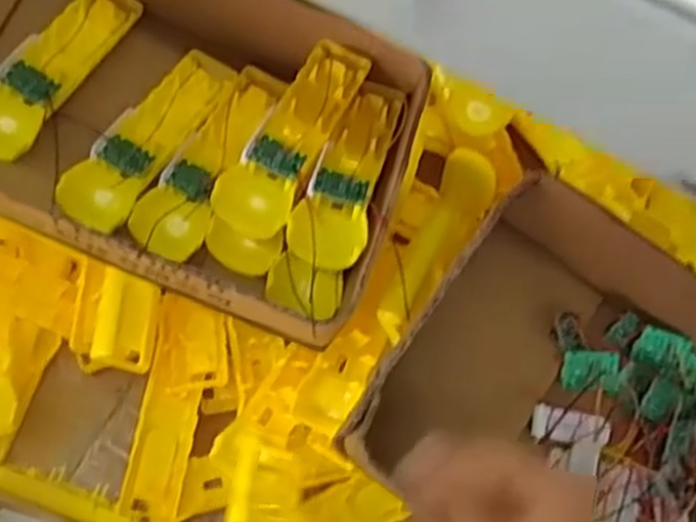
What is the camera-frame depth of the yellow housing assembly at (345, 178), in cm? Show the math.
Opposite edges: (374, 86), (314, 267)
Actual size parallel to the image plane ≈ 13.3 cm
Apparent size = √((374 − 314)² + (267 − 86)²) = 191 px
Focal length ≈ 810 px
Depth = focal length × actual size / apparent size = 810 × 13.3 / 191 = 56.4 cm
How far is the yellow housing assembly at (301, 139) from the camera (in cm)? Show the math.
Opposite edges: (338, 44), (235, 231)
Actual size parallel to the image plane ≈ 15.0 cm
Apparent size = √((338 − 235)² + (231 − 44)²) = 213 px
Depth = focal length × actual size / apparent size = 810 × 15.0 / 213 = 57.0 cm
